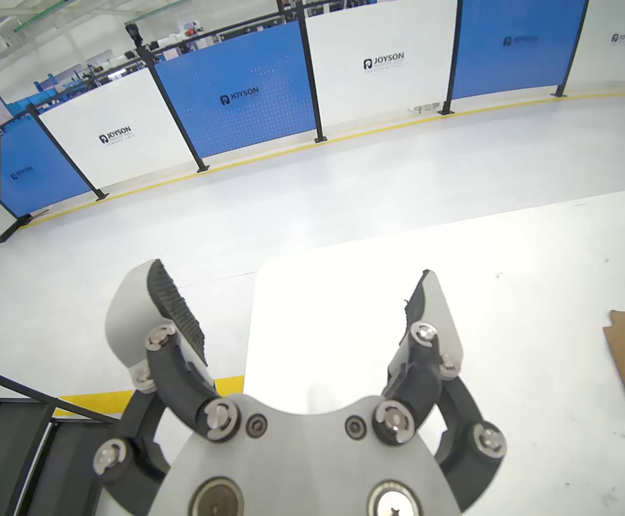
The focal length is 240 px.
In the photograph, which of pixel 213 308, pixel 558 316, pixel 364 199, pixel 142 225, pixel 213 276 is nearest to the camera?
pixel 558 316

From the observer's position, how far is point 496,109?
2.377m

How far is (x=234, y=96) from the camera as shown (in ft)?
7.153

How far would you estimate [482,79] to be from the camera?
7.344 ft

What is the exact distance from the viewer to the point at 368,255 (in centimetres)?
41.3

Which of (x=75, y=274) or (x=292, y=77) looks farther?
(x=292, y=77)

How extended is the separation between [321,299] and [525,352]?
0.265 meters

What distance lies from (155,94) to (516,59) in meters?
3.607

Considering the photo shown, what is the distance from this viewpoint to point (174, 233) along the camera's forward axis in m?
1.890

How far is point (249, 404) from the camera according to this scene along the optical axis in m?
0.064

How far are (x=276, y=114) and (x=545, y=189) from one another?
231.1 cm

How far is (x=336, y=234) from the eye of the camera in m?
1.517

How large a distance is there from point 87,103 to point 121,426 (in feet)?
10.811

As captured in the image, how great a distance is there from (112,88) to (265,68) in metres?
1.466

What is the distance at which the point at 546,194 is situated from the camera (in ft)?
4.564

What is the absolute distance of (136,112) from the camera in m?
2.207

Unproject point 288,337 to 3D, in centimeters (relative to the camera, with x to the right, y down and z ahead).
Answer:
(-2.2, 10.7, 33.8)

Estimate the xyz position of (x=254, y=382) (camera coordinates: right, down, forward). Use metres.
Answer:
(-0.066, 0.157, 0.304)

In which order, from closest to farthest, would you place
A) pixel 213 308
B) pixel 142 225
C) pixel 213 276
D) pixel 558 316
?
1. pixel 558 316
2. pixel 213 308
3. pixel 213 276
4. pixel 142 225

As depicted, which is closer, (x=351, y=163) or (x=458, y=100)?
(x=351, y=163)

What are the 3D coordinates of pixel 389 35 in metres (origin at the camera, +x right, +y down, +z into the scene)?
(0.747, -1.995, 1.917)

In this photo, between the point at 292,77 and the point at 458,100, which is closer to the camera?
the point at 292,77

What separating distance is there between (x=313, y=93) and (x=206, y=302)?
2.167 meters
